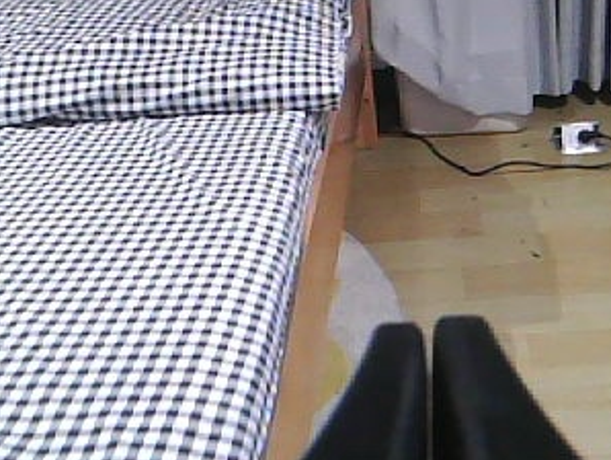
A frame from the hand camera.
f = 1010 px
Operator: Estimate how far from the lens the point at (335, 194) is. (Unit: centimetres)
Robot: 164.2
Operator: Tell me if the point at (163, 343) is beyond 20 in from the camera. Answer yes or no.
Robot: Yes
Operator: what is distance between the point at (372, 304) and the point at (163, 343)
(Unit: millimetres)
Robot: 939
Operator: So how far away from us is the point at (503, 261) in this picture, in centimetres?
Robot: 201.2
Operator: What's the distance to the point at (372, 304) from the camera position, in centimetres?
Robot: 190.1
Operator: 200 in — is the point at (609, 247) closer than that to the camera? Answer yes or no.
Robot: Yes
